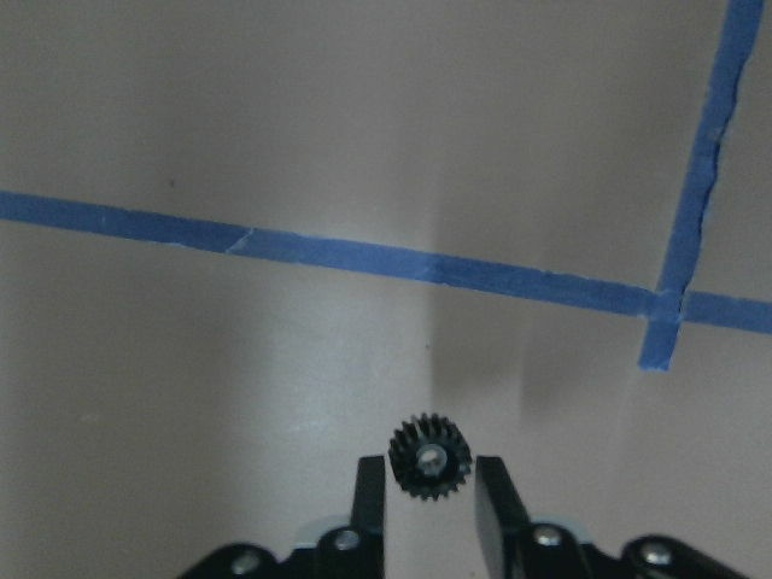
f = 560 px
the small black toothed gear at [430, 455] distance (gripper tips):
0.012 meters.
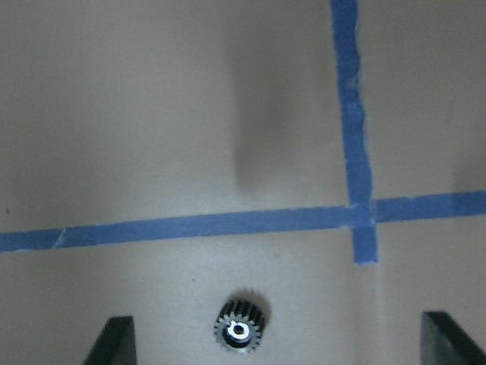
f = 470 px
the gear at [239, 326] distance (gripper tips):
0.055 meters.
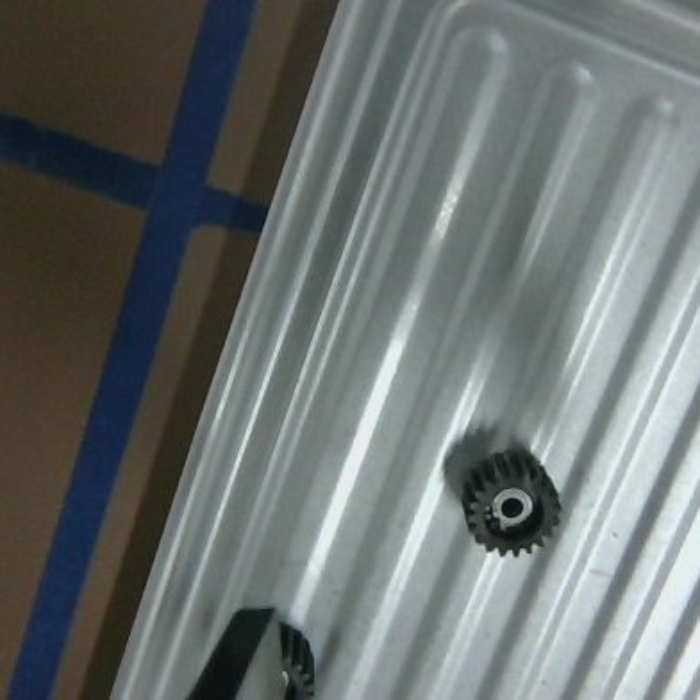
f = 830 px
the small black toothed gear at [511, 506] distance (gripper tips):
0.034 meters.
